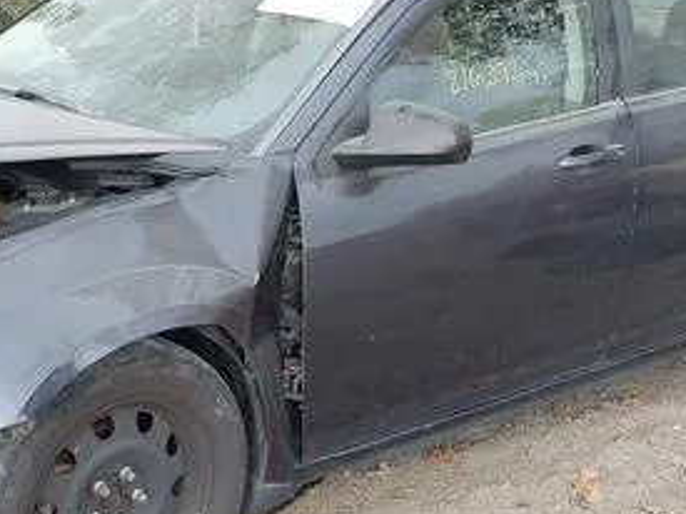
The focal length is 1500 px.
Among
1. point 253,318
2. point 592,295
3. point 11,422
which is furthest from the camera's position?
point 592,295

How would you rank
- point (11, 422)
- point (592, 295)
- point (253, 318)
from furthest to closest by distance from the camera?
point (592, 295) → point (253, 318) → point (11, 422)

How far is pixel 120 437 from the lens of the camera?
348cm

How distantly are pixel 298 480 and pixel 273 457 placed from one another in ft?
0.39

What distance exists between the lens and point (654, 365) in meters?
4.92

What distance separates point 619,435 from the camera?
5.10 m

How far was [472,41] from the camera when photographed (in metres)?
4.25

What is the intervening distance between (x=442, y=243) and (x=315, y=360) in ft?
1.64

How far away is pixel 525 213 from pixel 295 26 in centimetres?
82

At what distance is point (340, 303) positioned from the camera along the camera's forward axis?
382cm

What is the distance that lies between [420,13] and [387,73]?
22 cm

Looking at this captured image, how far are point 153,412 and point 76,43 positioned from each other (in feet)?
4.83

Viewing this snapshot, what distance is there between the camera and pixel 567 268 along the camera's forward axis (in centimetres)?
441

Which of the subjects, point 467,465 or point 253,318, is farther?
point 467,465

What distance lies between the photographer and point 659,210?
4.65 meters

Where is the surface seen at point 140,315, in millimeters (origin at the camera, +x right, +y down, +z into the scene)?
(-459, 133, 3388)

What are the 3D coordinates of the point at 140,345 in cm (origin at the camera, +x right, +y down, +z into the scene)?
(-47, 21, 346)

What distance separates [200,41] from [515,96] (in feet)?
2.97

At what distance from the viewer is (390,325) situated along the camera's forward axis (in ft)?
13.0

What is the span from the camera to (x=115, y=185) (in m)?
3.69

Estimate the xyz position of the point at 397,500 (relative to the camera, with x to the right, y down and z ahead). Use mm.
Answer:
(162, 727, 4518)

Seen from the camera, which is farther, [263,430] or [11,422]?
[263,430]

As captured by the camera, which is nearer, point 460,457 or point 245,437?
point 245,437
